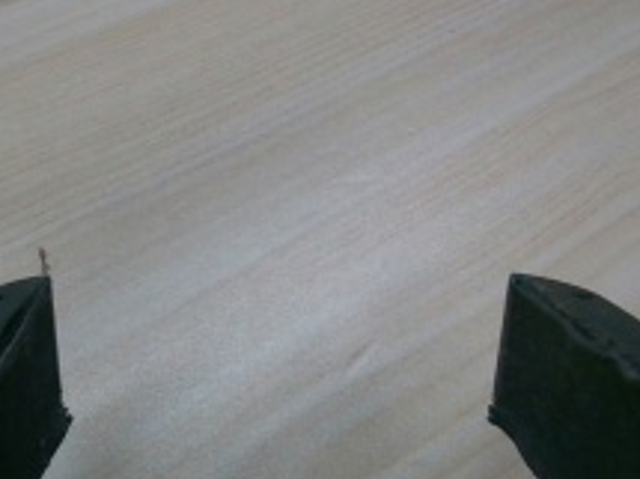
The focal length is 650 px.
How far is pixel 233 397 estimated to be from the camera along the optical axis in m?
0.12

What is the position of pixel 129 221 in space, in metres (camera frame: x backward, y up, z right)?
(-0.137, 0.004, -0.042)

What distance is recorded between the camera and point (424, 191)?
0.15 meters

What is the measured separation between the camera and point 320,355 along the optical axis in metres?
0.13

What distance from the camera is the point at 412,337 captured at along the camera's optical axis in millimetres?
134

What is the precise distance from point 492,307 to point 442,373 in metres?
0.02

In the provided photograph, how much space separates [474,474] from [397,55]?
107mm

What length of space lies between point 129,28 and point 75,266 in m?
0.07

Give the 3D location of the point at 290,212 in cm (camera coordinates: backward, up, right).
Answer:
(-14.5, 0.6, -0.7)

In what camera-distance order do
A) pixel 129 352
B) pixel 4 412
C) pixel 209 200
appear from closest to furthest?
pixel 4 412 < pixel 129 352 < pixel 209 200

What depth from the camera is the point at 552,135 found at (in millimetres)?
170

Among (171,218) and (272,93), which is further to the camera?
(272,93)

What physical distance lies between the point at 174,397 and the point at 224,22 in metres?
0.10

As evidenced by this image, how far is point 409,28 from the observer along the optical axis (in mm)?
182

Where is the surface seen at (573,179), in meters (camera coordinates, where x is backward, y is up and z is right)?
(-0.163, 0.014, 0.059)

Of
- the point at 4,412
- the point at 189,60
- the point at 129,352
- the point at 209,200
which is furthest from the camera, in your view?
the point at 189,60

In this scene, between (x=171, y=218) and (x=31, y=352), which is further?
(x=171, y=218)

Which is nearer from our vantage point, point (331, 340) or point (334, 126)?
point (331, 340)

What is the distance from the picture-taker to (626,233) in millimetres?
157

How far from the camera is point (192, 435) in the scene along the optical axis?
0.12 meters

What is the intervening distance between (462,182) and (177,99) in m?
0.07

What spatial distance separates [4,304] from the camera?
76mm
